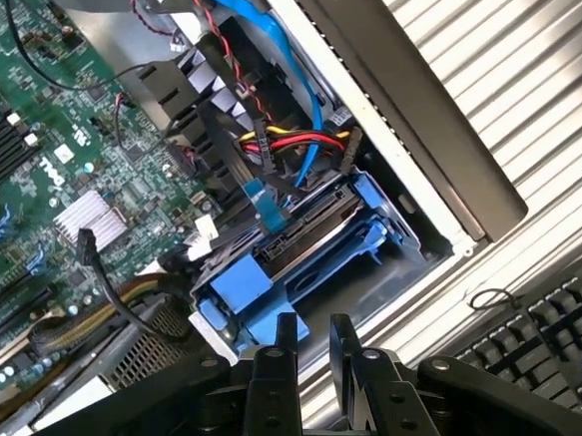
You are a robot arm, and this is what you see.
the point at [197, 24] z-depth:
25 centimeters
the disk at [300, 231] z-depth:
21 centimeters
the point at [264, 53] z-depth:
25 centimeters
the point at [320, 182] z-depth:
26 centimeters
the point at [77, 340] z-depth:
26 centimeters
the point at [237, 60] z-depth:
25 centimeters
